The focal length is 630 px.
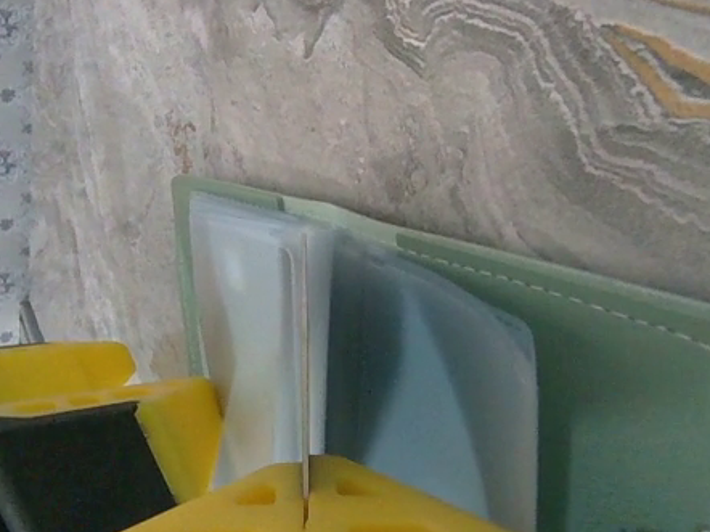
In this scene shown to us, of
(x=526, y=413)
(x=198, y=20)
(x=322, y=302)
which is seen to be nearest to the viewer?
(x=526, y=413)

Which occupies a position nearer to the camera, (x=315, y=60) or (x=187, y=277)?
(x=315, y=60)

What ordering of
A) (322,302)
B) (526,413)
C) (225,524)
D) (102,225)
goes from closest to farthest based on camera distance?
1. (225,524)
2. (526,413)
3. (322,302)
4. (102,225)

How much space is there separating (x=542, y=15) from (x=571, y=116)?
1.6 cm

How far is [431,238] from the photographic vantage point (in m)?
0.114

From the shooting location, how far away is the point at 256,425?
15.7 cm

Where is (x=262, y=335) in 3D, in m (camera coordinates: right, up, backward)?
(-0.022, -0.017, -0.150)

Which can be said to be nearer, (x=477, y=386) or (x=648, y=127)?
(x=648, y=127)

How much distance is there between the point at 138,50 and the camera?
24.5 cm

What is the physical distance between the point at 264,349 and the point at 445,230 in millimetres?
59

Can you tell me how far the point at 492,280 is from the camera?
10.3 centimetres

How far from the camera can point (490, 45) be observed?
0.102 meters

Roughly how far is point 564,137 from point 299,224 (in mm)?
65

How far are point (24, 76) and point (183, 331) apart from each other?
0.401 m

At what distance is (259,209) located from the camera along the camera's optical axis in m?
0.165

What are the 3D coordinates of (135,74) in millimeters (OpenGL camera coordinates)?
(-91, 79, -250)

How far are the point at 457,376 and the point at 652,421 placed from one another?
0.033 metres

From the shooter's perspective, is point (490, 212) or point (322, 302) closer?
point (490, 212)

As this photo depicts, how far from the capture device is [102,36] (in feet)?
0.949

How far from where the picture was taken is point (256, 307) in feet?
0.500

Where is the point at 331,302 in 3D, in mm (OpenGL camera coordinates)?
(-5, -8, -134)

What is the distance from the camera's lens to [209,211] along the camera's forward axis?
0.172m

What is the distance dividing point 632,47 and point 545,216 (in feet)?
0.083
